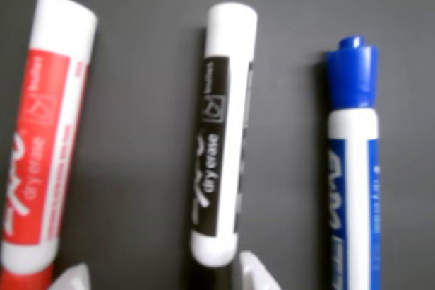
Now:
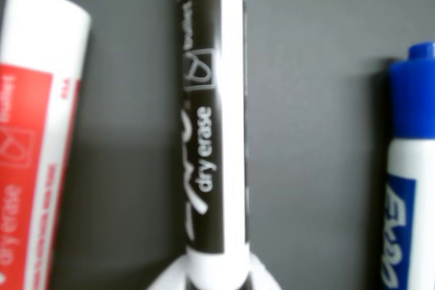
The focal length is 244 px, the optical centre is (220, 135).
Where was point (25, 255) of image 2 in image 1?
[44, 194]
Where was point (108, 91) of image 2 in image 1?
[110, 75]
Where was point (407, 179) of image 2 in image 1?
[339, 139]
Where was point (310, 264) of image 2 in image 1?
[272, 214]
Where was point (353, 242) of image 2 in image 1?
[306, 197]
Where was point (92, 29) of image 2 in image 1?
[98, 27]
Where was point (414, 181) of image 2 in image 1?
[344, 140]
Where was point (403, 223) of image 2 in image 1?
[340, 174]
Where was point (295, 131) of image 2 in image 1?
[257, 107]
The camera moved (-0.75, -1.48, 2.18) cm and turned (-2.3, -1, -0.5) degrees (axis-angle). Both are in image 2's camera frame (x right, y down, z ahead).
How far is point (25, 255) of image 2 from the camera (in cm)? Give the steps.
Same point in image 1: (44, 194)
Lens distortion: small
Corrected for the turn = (44, 194) rotated by (2.3, 1, 0.5) degrees = (51, 182)
Shift in y = 182 - 255 = -73 px
Pixels from centre = 182 - 135 = 47 px
Depth = (focal length * move down - pixels from centre * move ahead) / shift = (244 * (-1.48) - 47 * 2.18) / (-73) = (-361.12 - 102.46) / (-73) = -463.58 / (-73) = 6.4 cm
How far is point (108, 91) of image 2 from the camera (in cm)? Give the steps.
Same point in image 1: (110, 75)
Lens distortion: small
Corrected for the turn = (110, 75) rotated by (2.3, 1, 0.5) degrees = (115, 64)
Shift in y = 64 - 91 = -27 px
Pixels from centre = 64 - 135 = -71 px
Depth = (focal length * move down - pixels from centre * move ahead) / shift = (244 * (-1.48) - (-71) * 2.18) / (-27) = (-361.12 - (-154.78)) / (-27) = -206.34 / (-27) = 7.6 cm
